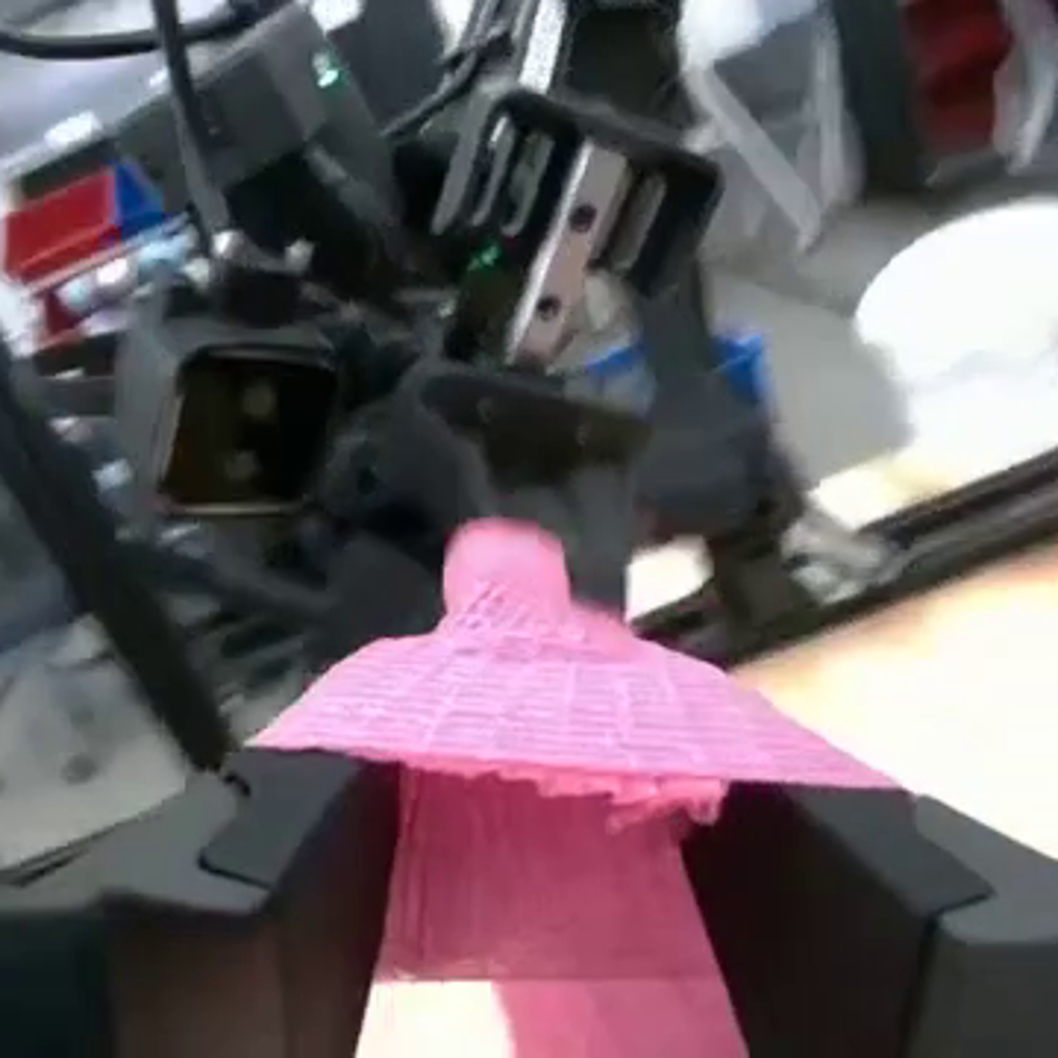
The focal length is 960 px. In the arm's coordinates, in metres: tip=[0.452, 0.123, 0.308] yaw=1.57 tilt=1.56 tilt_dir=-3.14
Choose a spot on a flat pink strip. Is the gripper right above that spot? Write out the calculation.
Flat pink strip: at (533, 721)
Going straight down, the gripper lands: below the picture
Error right in the picture ~ 0.001 m
Error up in the picture ~ -0.019 m, ignoring height (the point only appears above the landing spot because of the viewpoint)
Picture right, in the arm's axes = (cos(yaw), sin(yaw)) = (cos(1.57), sin(1.57)) = (0.001, 1.000)
Picture up, in the arm's axes = (-sin(yaw), cos(yaw)) = (-1.000, 0.001)
Move = error right * picture right + error up * picture up = 0.001 * (0.001, 1.000) + (-0.019) * (-1.000, 0.001) = (0.019, 0.001) m
New position = tip + move = (0.452, 0.123) + (0.019, 0.001) = (0.471, 0.124) m
Distance to move = sqrt(0.019**2 + 0.001**2) = 0.019 m
Lined up (within 0.02 m)? 0.019 < 0.02, so yes
